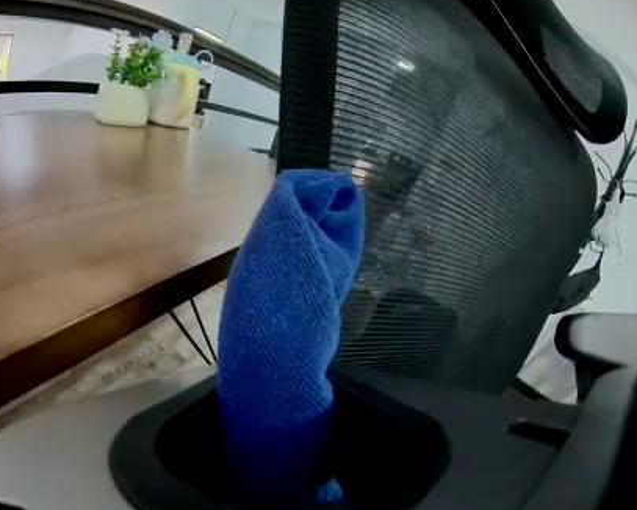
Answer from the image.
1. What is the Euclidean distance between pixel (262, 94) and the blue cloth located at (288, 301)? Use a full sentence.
The distance of pixel (262, 94) from the blue cloth located at (288, 301) is about 4297 mm.
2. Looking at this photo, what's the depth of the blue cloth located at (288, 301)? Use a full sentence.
Measured from the camera, the blue cloth located at (288, 301) is 75 mm away.
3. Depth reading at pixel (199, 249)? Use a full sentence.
The distance between the lens and pixel (199, 249) is 142 mm.
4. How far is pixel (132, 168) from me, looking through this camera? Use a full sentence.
The camera sees pixel (132, 168) at a depth of 195 mm.
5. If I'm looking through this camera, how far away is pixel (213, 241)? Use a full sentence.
From the viewpoint of this photo, pixel (213, 241) is 156 mm away.
